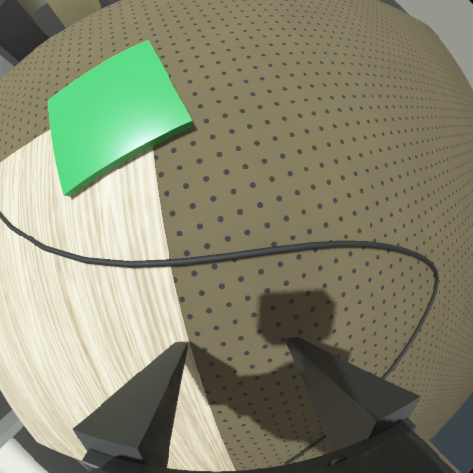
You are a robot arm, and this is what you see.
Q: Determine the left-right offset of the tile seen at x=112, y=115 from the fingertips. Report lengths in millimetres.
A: left: 80
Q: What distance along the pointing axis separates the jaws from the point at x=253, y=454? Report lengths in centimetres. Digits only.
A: 0.6
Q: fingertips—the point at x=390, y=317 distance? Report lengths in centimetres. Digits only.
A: 12.6
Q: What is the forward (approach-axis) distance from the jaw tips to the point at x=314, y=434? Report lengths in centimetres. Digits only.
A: 0.7
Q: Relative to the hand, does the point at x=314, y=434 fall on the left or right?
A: right
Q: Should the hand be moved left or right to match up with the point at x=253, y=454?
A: right
